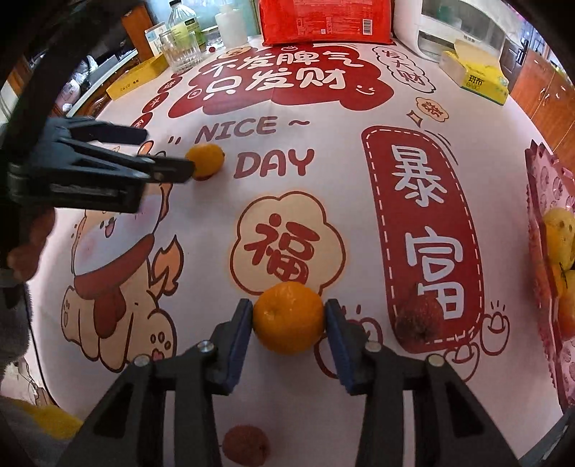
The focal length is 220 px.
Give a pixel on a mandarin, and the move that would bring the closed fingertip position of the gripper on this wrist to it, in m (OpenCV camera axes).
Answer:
(289, 318), offset (0.000, -0.003, -0.028)

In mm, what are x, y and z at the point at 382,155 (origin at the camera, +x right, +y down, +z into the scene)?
(85, -83, 173)

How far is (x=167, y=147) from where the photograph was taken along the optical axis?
21.2 cm

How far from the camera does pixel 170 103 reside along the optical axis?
0.855ft

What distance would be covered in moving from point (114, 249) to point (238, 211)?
14.0cm

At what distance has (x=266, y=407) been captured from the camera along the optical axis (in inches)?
4.52

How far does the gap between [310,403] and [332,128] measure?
0.23 m

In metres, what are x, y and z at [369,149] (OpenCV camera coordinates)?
(0.074, -0.089, 0.176)

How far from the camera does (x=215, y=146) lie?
0.17m

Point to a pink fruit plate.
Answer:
(546,186)

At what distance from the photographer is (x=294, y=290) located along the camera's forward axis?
10.9 centimetres

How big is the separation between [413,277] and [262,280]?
10.5 cm

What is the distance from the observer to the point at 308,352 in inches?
4.96

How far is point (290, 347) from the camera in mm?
103

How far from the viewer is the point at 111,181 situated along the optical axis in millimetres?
79

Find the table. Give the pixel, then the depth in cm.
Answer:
[352,402], 11.0 cm

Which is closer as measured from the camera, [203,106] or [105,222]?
[105,222]

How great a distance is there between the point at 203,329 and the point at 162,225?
0.10 m

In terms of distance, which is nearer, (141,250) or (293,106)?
(141,250)

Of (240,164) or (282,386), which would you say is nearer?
(282,386)
